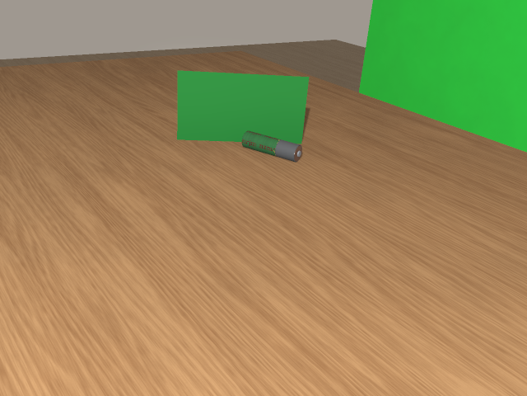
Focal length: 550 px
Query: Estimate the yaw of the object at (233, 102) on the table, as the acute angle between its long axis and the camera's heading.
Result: ~82°
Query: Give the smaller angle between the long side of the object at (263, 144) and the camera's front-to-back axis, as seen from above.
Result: ~61°
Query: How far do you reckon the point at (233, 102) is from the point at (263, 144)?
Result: ~5cm
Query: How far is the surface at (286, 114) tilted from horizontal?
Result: ~90°
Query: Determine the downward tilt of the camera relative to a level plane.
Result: ~26°
